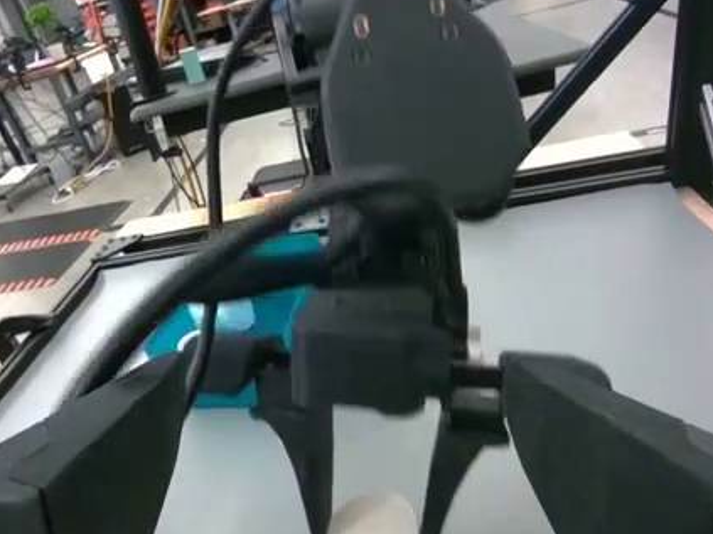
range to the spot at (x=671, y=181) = 0.620 m
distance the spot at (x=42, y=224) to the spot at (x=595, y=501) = 3.882 m
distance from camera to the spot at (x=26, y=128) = 4.270 m
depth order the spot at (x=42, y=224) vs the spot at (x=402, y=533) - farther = the spot at (x=42, y=224)
